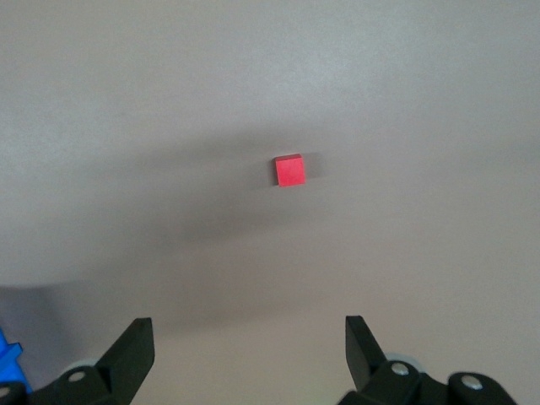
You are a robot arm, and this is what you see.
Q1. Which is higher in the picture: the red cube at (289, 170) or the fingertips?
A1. The red cube at (289, 170)

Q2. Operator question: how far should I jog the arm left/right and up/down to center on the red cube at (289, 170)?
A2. Right 3.7 centimeters, up 7.2 centimeters

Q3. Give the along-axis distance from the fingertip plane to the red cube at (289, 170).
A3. 27.6 centimeters

